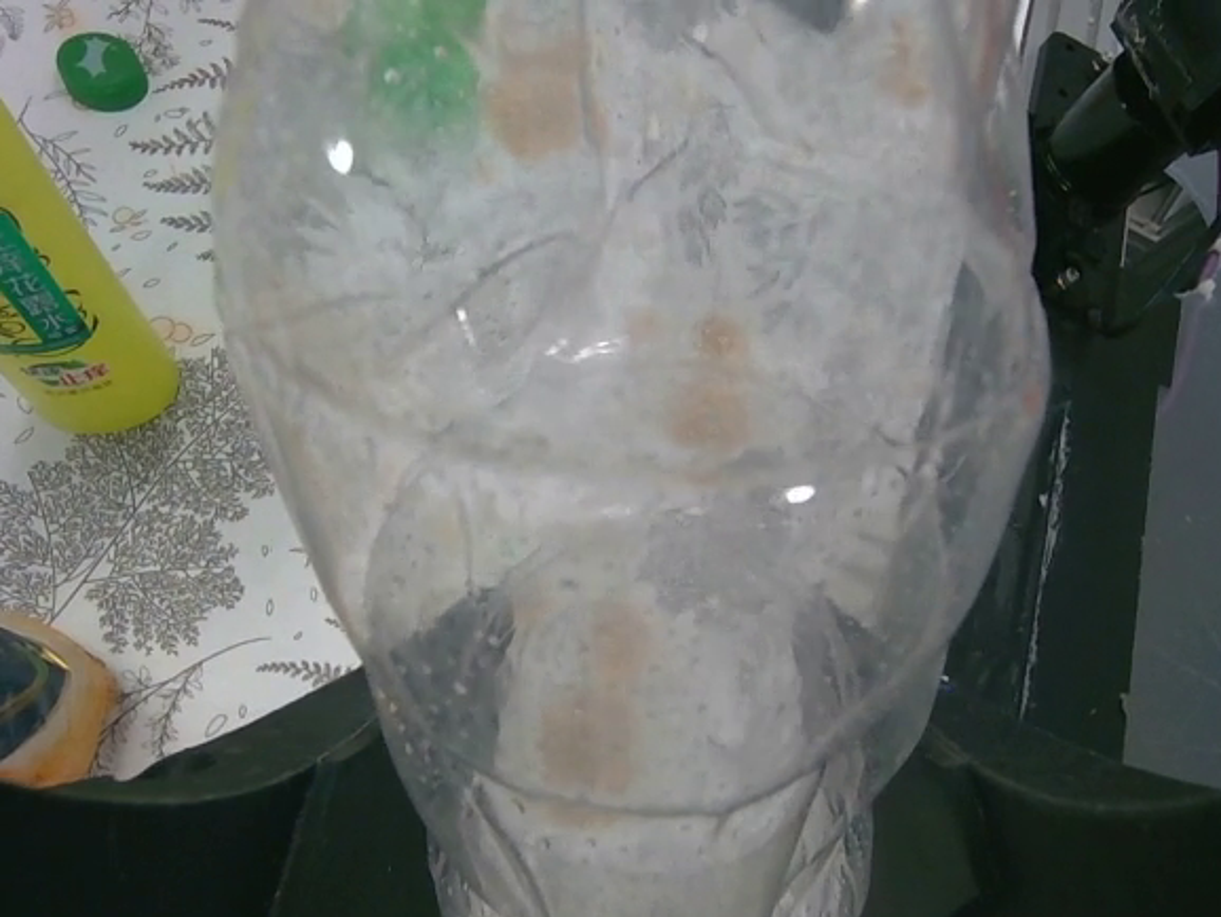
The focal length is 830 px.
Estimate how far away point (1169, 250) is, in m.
0.470
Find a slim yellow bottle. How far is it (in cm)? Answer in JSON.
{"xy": [81, 353], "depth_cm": 25.4}
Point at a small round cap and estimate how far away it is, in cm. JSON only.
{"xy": [100, 68], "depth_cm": 32.9}
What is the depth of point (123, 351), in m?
0.270
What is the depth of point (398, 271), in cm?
36.7
